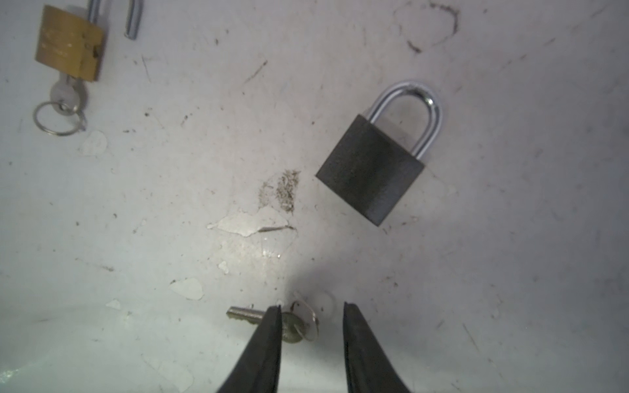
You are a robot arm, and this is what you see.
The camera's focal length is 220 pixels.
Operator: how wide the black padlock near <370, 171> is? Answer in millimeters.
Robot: 31mm.
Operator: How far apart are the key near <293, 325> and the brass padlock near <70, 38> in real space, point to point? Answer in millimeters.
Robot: 159mm.
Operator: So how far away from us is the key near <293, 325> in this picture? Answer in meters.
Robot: 0.105m.
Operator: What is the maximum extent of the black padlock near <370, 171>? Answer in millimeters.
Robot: 54mm.
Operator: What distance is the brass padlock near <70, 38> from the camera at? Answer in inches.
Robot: 3.9in.
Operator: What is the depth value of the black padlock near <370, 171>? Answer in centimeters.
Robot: 8.4cm.
